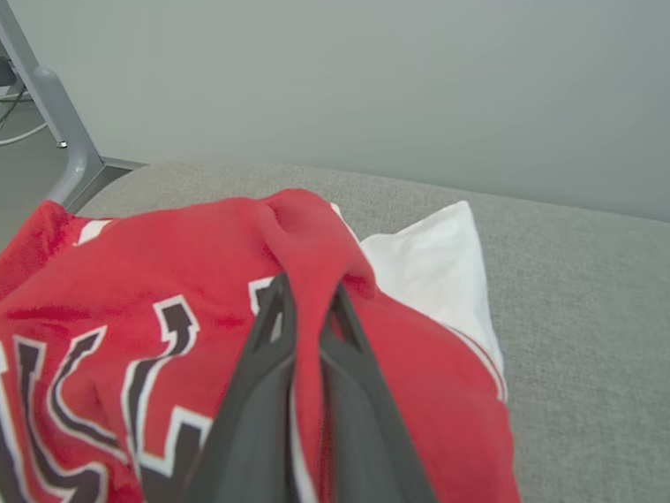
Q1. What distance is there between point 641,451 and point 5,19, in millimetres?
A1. ~831 mm.

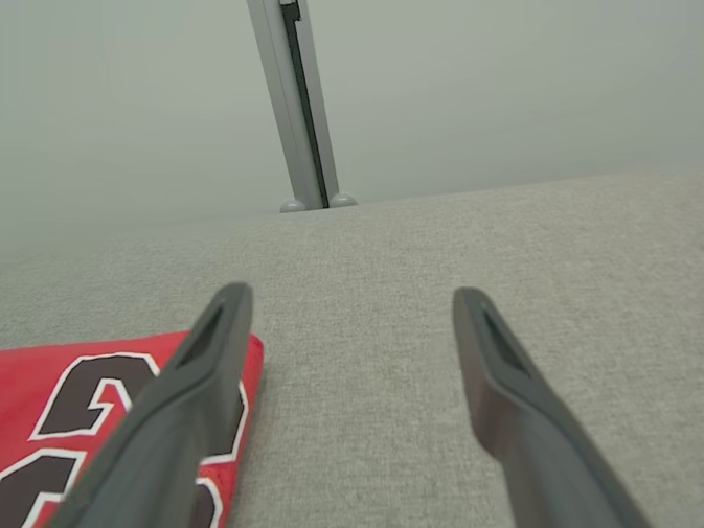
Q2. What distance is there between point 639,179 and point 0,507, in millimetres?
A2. ~423 mm.

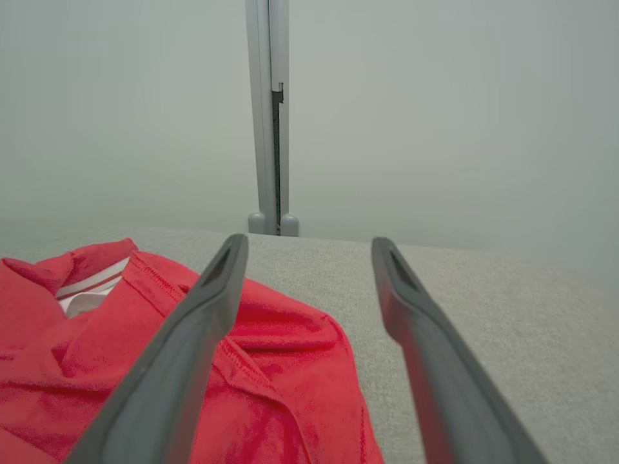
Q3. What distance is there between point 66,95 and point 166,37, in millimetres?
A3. ~246 mm.

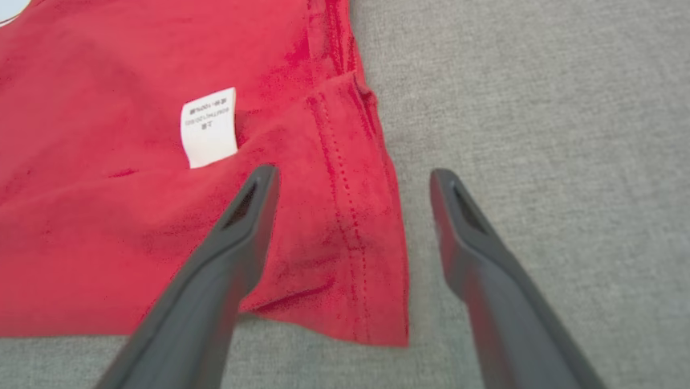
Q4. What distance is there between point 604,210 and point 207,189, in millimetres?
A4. ~142 mm.

